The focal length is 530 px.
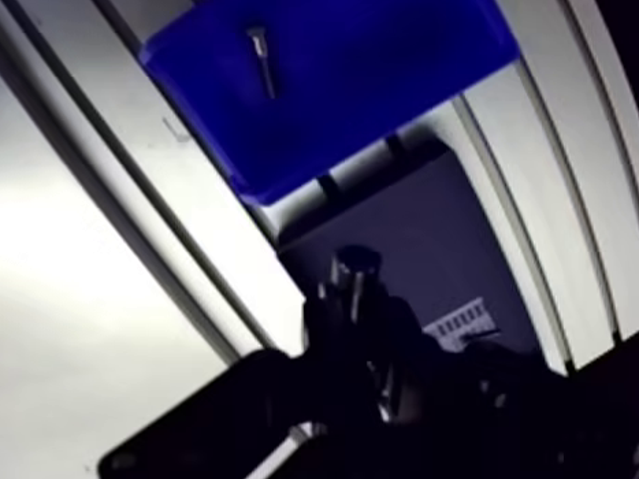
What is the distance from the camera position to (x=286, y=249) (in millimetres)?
333

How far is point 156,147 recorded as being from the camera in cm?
31.9

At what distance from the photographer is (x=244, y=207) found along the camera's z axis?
0.34m

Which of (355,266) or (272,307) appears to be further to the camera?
(272,307)

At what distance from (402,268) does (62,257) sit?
9.19 inches

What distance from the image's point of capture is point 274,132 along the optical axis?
314mm

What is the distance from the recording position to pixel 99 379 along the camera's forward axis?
373 mm

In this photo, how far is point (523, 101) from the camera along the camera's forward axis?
318 millimetres

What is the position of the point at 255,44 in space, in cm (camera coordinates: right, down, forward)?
(-3.5, -11.1, 28.4)

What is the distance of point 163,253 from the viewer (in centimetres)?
34.9

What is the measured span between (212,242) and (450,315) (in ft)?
0.58

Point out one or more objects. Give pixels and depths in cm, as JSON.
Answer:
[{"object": "small dark bolt", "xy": [262, 58], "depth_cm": 28.9}, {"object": "blue bin", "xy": [367, 86], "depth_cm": 30.3}]

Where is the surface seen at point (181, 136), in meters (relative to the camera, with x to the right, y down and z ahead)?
(-0.086, -0.065, 0.317)

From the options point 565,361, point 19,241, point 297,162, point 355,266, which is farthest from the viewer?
point 565,361

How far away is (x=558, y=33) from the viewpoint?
300mm

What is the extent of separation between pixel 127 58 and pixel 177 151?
2.67 inches

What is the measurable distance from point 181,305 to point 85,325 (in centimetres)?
7.6

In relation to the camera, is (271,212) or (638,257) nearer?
(271,212)
